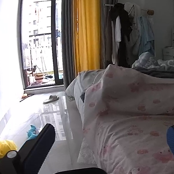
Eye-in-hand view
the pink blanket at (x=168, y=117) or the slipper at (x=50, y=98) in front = pink blanket
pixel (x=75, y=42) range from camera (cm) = 203.0
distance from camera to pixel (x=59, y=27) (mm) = 2256
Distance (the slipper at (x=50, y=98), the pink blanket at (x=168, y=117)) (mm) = 1742
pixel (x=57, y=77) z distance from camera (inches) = 97.6
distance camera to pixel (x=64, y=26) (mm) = 1929
